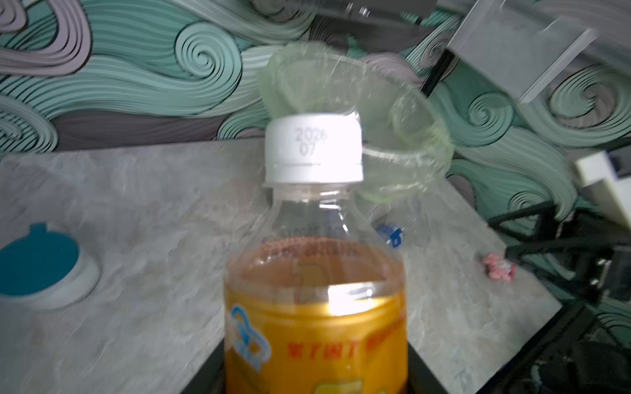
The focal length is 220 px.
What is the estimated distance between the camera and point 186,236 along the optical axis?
437 millimetres

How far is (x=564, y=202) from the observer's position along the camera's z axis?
58.7 cm

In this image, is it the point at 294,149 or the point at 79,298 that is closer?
the point at 294,149

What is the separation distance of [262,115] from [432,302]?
2.061ft

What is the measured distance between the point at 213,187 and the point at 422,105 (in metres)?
0.459

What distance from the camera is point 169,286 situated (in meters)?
0.381

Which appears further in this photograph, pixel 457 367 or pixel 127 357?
pixel 457 367

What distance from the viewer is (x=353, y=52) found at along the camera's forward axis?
0.631 meters

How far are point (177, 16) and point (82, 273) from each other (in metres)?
0.450

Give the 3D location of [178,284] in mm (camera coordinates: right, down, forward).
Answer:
(-230, 133, 387)

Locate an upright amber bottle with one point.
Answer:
(315, 307)

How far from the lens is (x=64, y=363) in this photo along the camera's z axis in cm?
29.8

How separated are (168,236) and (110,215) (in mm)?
118

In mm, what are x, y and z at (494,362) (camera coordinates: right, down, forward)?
(366, 297, 440)

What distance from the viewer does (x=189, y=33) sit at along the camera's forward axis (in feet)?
1.479

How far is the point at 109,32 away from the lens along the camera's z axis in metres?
0.399

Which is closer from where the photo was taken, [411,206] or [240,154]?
[240,154]

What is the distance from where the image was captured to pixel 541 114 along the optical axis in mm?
589
